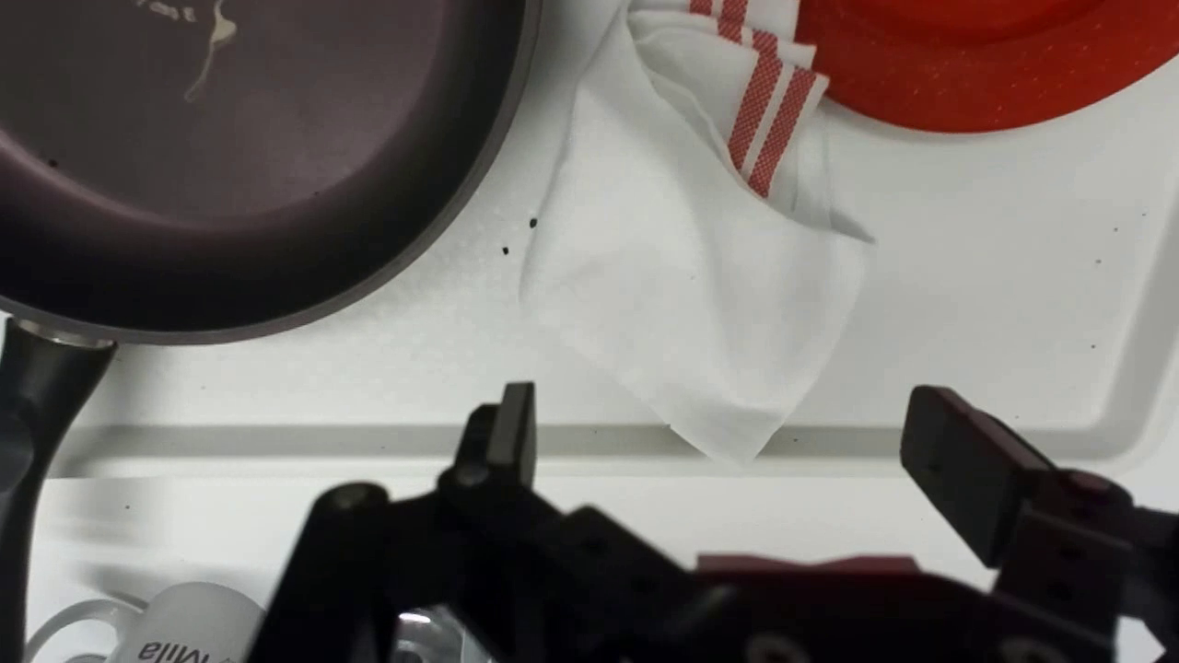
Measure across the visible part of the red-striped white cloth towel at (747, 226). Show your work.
True size ≈ 14.3 cm
Opposite edges: (557, 169), (867, 263)
Apparent size = √((867 − 557)² + (263 − 169)²) = 324 px
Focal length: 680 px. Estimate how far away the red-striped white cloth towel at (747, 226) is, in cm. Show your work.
Distance = focal length × true size ÷ apparent size = 680 × 14.3 ÷ 324 = 30.0 cm
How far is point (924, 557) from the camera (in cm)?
41.7
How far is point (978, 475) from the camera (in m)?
0.133
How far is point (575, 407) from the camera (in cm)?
36.7
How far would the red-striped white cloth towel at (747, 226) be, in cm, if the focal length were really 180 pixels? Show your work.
Distance = focal length × true size ÷ apparent size = 180 × 14.3 ÷ 324 = 7.9 cm
